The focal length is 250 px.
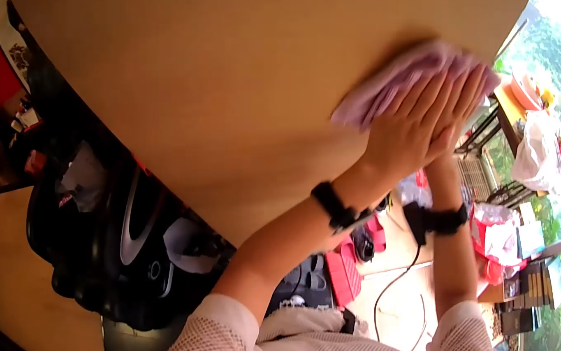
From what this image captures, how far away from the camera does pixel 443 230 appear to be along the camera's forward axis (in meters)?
0.30

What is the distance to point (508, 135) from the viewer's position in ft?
3.17

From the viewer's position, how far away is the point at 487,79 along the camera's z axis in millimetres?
202

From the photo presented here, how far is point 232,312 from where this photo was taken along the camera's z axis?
0.23 m

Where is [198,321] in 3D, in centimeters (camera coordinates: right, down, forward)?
(-8.5, 14.5, 21.5)

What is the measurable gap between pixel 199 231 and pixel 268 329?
105.0 cm

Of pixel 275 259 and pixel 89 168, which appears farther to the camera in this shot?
pixel 89 168

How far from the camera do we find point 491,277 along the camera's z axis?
951 mm

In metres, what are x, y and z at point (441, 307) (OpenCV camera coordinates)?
(0.243, 0.196, 0.285)

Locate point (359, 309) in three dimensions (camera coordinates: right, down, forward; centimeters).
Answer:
(45.3, 76.7, 125.8)

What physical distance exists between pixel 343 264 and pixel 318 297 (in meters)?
0.23

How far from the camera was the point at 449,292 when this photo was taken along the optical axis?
0.921ft

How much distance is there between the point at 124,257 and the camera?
0.86 metres

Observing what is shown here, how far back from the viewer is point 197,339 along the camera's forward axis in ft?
0.63

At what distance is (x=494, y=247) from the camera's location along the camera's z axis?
978 mm

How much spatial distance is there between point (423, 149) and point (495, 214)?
141.0 cm

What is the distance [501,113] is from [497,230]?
642 mm

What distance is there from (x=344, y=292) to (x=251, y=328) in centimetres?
120.8

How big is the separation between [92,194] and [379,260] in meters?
1.52
